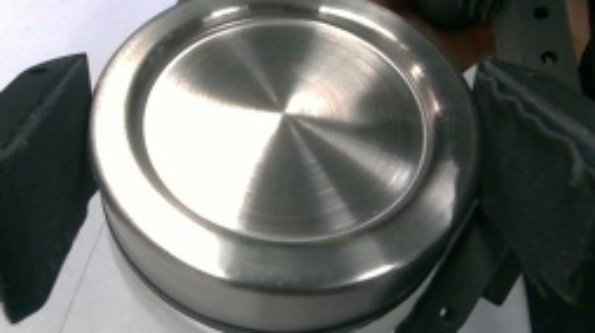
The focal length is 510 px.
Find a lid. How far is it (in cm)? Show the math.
Position in the image: (284, 144)
Edge pixels: (94, 160), (476, 160)
Apparent size = 476 − 94 = 382 px
True size ≈ 6.4 cm
Depth = focal length × true size / apparent size = 510 × 6.4 / 382 = 8.5 cm
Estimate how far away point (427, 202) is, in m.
0.082
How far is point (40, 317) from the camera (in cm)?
21.7
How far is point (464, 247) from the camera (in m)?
0.104
